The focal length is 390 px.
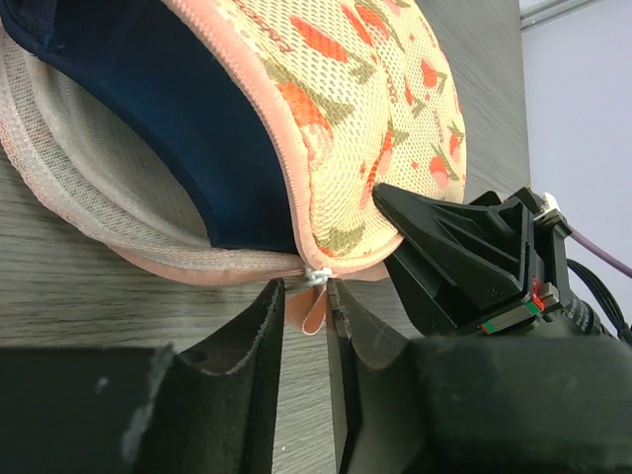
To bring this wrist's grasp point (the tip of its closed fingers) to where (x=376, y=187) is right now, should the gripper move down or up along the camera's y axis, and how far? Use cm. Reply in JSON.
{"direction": "up", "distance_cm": 4.2}

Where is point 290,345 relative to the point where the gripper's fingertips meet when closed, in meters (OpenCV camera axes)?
(-0.011, 0.040, 0.065)

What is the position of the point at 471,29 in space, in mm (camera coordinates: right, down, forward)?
(192, -261, 477)

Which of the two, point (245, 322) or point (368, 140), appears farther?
point (368, 140)

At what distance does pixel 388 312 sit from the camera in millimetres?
288

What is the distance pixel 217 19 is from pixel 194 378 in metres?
0.081

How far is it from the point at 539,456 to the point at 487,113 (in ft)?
1.772

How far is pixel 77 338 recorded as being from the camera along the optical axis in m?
0.138

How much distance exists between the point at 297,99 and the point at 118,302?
10.6 centimetres

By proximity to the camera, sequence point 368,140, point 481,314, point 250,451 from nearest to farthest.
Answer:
1. point 250,451
2. point 368,140
3. point 481,314

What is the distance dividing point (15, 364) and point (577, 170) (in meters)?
0.819

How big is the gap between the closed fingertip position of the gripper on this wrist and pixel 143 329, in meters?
0.069

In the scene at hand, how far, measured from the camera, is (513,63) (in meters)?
0.615

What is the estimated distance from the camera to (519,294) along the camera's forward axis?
17.6 cm

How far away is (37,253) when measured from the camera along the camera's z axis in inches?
5.18

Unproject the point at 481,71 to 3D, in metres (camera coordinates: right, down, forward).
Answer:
(0.211, -0.215, 0.493)

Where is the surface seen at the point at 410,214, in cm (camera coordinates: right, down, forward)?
(4.4, -1.1, 18.1)

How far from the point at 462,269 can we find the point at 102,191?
15.1cm

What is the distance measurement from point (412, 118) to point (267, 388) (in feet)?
0.574

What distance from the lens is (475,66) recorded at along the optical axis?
1.561 feet

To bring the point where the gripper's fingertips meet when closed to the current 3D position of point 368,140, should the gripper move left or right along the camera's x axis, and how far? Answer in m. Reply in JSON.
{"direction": "right", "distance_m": 0.022}

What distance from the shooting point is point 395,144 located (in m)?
0.193

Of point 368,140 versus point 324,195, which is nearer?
point 324,195

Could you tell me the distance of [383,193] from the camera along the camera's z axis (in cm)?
17.7

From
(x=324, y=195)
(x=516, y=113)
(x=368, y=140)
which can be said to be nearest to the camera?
(x=324, y=195)

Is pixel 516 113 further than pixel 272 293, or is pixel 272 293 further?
pixel 516 113

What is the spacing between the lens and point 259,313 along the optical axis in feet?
0.351
